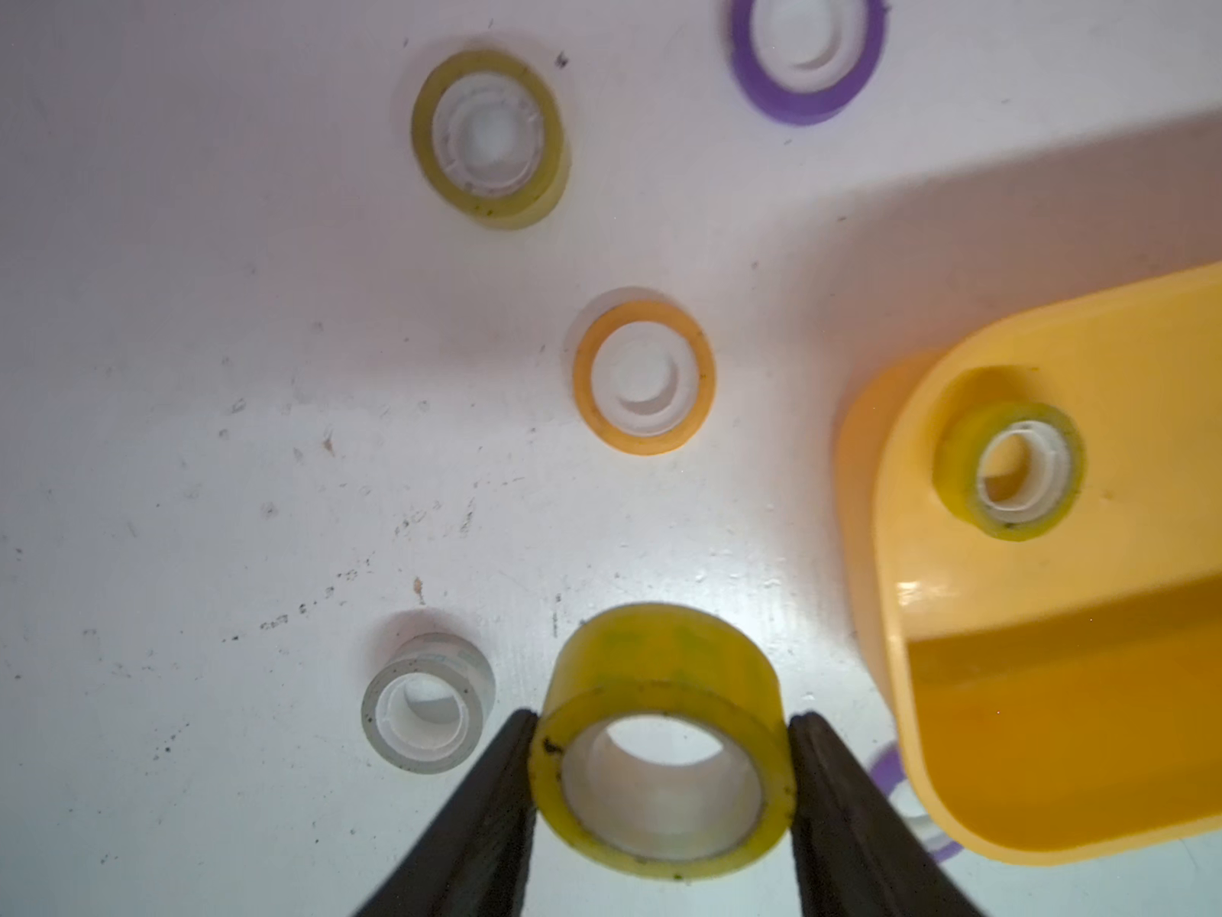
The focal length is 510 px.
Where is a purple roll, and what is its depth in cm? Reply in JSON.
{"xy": [799, 103], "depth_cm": 17.9}
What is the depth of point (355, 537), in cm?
20.4
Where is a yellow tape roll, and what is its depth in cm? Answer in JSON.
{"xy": [656, 819], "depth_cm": 9.8}
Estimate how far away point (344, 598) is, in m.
0.21
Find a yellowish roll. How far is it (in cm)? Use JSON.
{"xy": [488, 138], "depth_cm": 18.3}
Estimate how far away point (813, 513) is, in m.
0.21
